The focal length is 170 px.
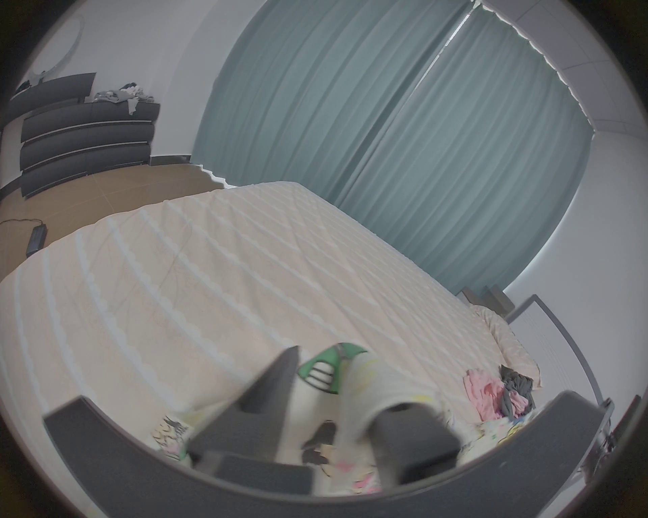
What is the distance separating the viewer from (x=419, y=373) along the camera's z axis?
31.6cm

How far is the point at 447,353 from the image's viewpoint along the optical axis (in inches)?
17.16

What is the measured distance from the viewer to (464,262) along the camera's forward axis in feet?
4.016

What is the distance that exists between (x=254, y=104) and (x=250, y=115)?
0.346ft

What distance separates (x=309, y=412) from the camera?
0.177 meters

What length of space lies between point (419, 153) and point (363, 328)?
1.228 m

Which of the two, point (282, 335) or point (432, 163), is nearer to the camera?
point (282, 335)

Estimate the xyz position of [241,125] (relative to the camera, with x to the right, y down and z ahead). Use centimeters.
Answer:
(-71.5, -117.4, 121.7)

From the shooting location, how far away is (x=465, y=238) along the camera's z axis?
1142 millimetres

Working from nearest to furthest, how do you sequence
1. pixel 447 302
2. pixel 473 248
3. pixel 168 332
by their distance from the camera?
pixel 168 332, pixel 447 302, pixel 473 248

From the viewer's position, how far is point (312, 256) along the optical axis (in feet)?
1.537

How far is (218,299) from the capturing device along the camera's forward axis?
24.0 cm

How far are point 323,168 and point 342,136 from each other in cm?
27.2

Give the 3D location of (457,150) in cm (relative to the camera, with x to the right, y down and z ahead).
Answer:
(93.4, -75.4, 90.5)

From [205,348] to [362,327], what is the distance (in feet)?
0.950

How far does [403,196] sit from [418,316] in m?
0.945

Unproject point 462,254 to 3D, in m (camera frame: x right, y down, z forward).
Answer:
(1.147, -0.033, 1.201)

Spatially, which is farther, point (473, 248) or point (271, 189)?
point (473, 248)

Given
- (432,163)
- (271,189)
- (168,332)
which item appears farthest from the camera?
(432,163)

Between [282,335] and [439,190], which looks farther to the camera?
[439,190]

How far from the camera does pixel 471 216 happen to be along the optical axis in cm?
105.9

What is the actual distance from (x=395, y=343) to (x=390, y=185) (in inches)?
43.75

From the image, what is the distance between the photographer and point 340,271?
480 mm
